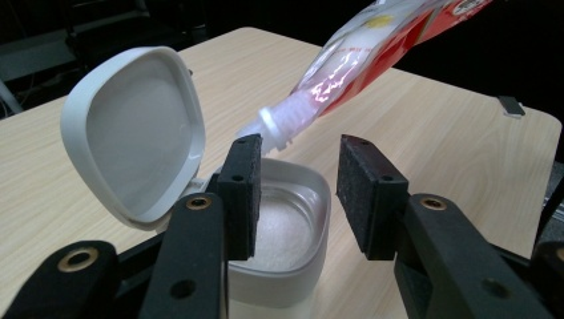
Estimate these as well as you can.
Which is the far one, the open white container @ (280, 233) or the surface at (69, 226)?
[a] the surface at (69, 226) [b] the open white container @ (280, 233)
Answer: a
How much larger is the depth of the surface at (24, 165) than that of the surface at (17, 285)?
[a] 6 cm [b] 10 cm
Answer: b
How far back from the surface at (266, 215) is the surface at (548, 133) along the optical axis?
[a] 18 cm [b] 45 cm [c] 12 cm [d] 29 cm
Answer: a
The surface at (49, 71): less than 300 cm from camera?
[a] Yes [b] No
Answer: a
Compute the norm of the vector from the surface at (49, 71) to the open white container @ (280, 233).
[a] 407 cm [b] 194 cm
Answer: b
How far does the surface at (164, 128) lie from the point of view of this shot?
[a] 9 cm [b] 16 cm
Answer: b
